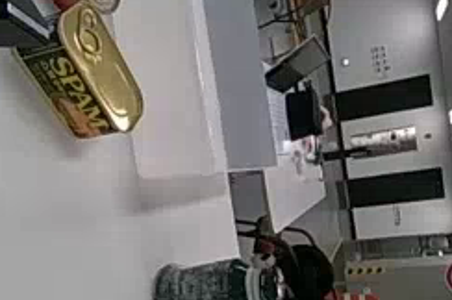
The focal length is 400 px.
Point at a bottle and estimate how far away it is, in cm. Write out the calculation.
Location: (221, 289)
Opposite edges: (154, 292), (280, 288)
Apparent size = √((280 - 154)² + (292 - 288)²) = 126 px
Real size ≈ 13.5 cm
Depth = focal length × real size / apparent size = 400 × 13.5 / 126 = 42.9 cm
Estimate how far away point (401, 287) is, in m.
6.669
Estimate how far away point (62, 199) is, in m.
0.324
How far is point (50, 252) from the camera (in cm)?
30.6
